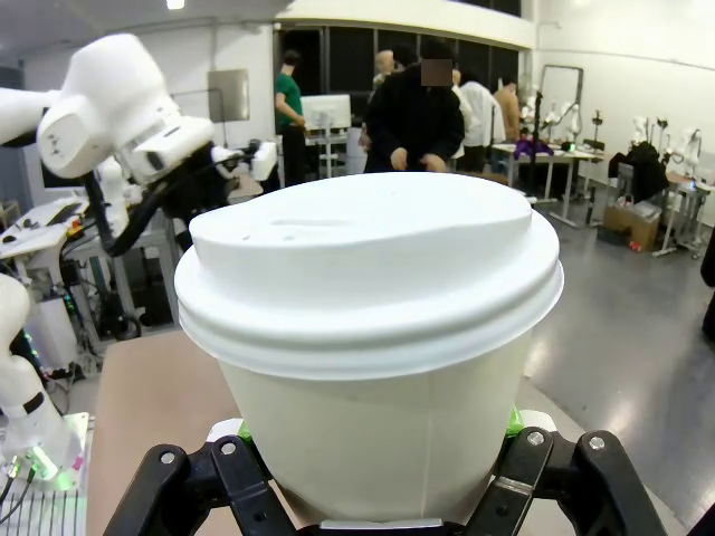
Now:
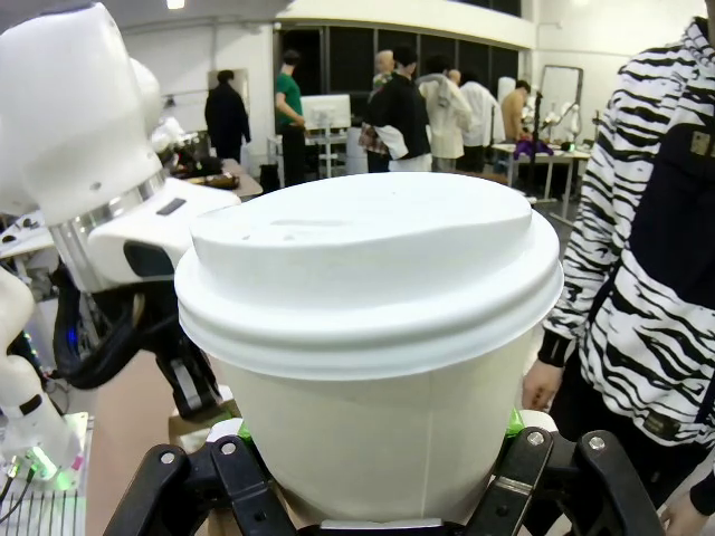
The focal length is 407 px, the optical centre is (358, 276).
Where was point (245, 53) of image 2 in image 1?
[245, 53]
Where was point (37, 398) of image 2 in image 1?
[39, 396]
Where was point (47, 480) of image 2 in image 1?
[48, 480]
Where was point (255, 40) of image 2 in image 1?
[255, 41]
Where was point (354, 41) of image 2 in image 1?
[354, 42]
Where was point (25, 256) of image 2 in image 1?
[25, 256]
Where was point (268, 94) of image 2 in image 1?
[268, 94]
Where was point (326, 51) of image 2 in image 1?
[326, 52]
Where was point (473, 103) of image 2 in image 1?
[473, 103]
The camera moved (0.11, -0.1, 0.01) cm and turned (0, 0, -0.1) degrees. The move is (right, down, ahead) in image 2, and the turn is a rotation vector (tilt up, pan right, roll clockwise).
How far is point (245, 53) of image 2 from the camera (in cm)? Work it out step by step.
Match in image 1: (245, 53)
Lens distortion: too large to triangulate
Depth by eye ≈ 545.2 cm
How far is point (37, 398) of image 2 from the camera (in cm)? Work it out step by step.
Match in image 1: (39, 396)
Lens distortion: too large to triangulate
Depth by eye ≈ 58.8 cm
